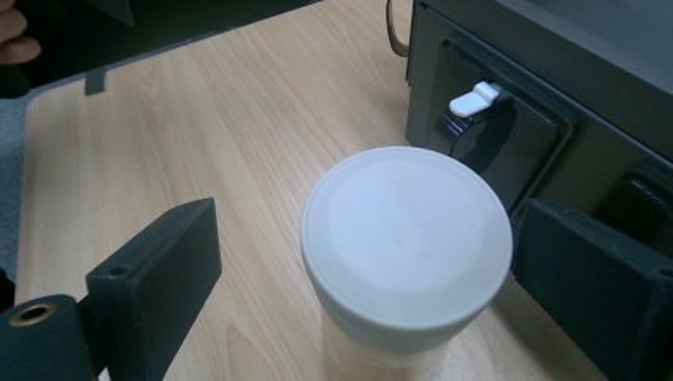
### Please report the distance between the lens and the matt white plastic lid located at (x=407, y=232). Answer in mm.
107 millimetres

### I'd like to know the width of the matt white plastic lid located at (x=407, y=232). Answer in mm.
58 millimetres

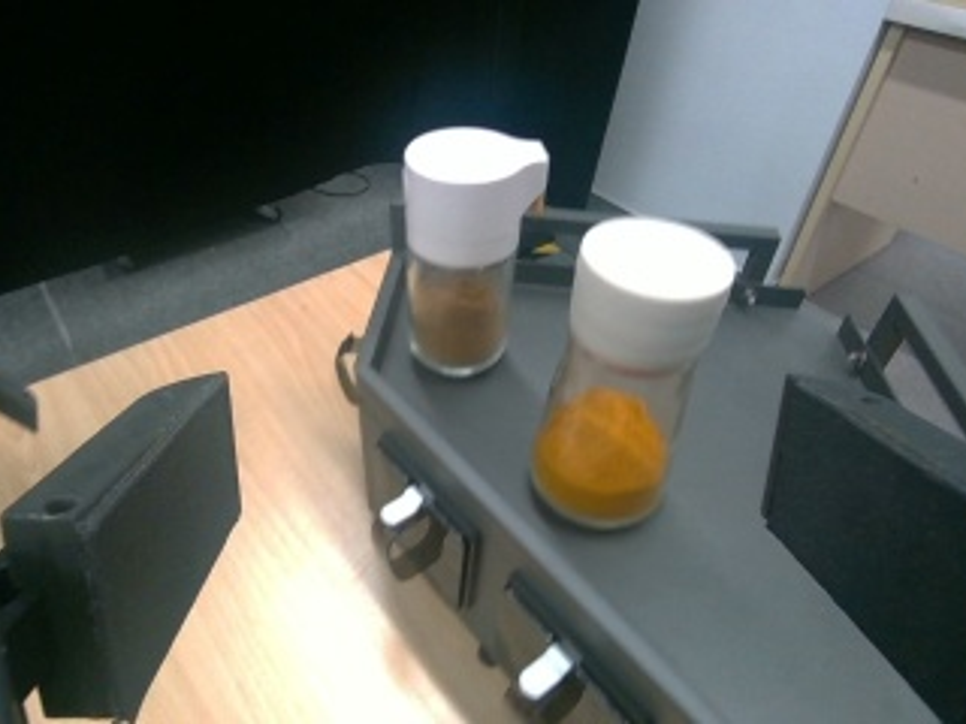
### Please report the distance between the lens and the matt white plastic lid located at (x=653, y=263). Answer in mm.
236 millimetres

